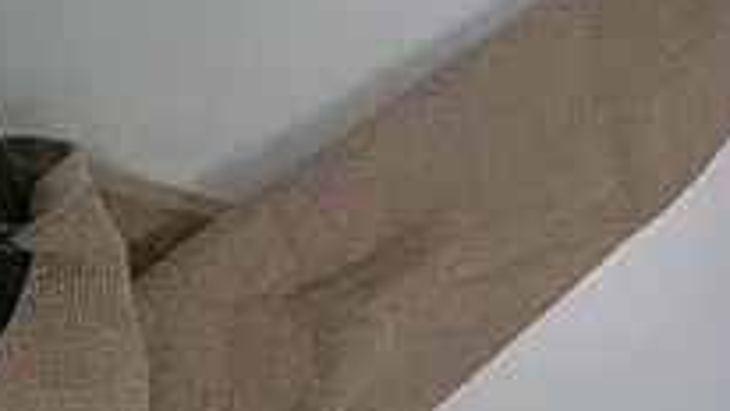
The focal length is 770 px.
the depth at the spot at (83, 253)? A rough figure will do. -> 258 millimeters
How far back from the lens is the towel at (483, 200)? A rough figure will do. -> 393 millimeters
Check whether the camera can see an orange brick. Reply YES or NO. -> NO
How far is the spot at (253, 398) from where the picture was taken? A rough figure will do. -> 332 millimeters
